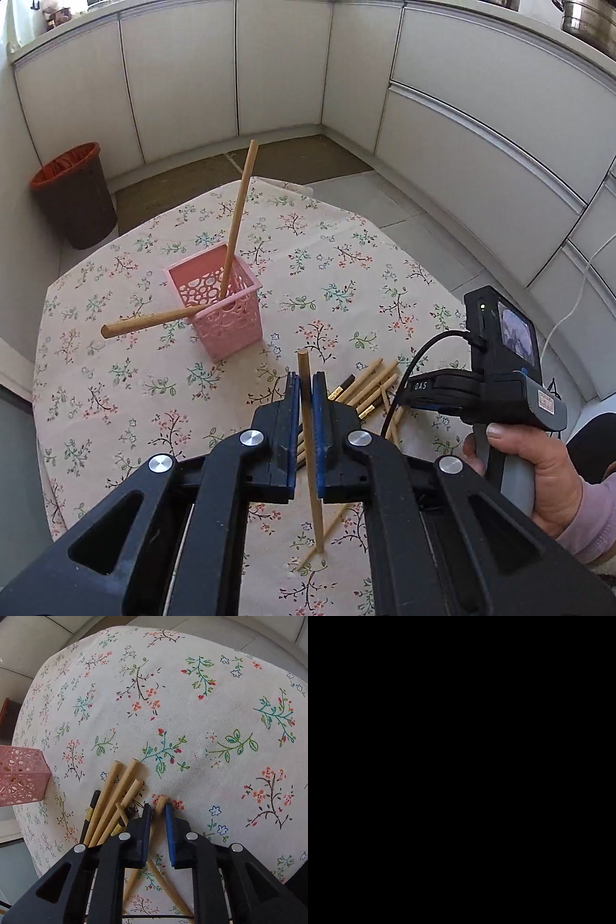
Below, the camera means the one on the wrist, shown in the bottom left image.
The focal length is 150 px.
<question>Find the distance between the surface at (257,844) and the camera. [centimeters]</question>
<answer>9.3cm.</answer>
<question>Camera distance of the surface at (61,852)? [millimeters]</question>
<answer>191mm.</answer>
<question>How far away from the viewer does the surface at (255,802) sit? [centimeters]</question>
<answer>9.6cm.</answer>
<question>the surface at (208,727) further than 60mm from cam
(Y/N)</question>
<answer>Y.</answer>
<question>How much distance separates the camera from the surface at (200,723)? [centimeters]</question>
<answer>11.4cm.</answer>
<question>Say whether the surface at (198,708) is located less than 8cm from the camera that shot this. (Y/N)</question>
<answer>N.</answer>
